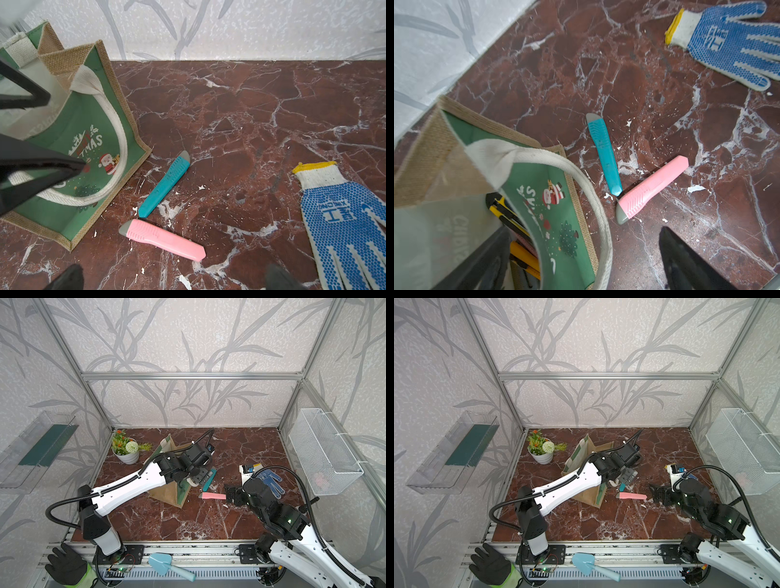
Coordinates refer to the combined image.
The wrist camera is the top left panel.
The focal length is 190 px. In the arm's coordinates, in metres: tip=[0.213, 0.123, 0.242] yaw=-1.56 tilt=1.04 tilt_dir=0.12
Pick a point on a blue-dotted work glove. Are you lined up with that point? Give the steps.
Blue-dotted work glove: pixel (351, 223)
Where the gripper would land, going straight down: (200, 287)
Offset right in the picture ≈ 0.247 m
Offset up in the picture ≈ 0.083 m
Picture right, in the arm's axes = (cos(yaw), sin(yaw)) = (cos(-1.56), sin(-1.56)) = (0.011, -1.000)
Picture up, in the arm's axes = (-sin(yaw), cos(yaw)) = (1.000, 0.011)
Move = offset right · picture right + offset up · picture up = 0.247 · (0.011, -1.000) + 0.083 · (1.000, 0.011) = (0.086, -0.246) m
Goal = tip + move = (0.213, 0.123) + (0.086, -0.246) = (0.299, -0.123) m
Length of the move = √(0.086² + (-0.246)²) = 0.261 m
Lined up (within 0.02 m)? 0.261 ≥ 0.02, so no
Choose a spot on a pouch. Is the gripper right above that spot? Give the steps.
Pouch: pixel (86, 120)
Where the gripper would land, going straight down: (200, 287)
Offset right in the picture ≈ -0.139 m
Offset up in the picture ≈ 0.184 m
Picture right, in the arm's axes = (cos(yaw), sin(yaw)) = (cos(-1.56), sin(-1.56)) = (0.011, -1.000)
Picture up, in the arm's axes = (-sin(yaw), cos(yaw)) = (1.000, 0.011)
Move = offset right · picture right + offset up · picture up = -0.139 · (0.011, -1.000) + 0.184 · (1.000, 0.011) = (0.182, 0.141) m
Goal = tip + move = (0.213, 0.123) + (0.182, 0.141) = (0.395, 0.264) m
Length of the move = √(0.182² + 0.141²) = 0.230 m
Lined up (within 0.02 m)? 0.230 ≥ 0.02, so no
